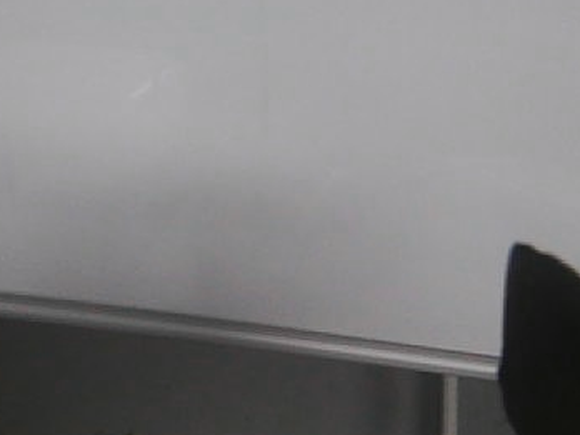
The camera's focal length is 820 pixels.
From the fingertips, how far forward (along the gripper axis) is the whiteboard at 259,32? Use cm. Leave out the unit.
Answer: 22.5
